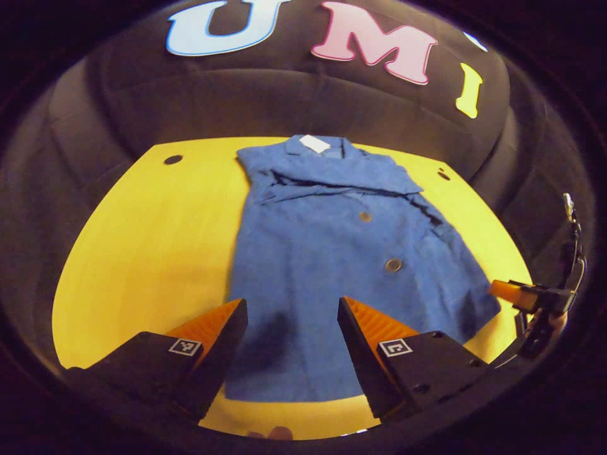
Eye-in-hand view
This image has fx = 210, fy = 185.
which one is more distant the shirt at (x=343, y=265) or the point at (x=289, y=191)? the point at (x=289, y=191)
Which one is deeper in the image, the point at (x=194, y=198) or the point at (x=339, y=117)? the point at (x=339, y=117)
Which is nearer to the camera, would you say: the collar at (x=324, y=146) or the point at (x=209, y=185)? the point at (x=209, y=185)
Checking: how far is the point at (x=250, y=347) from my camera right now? 16.5 centimeters
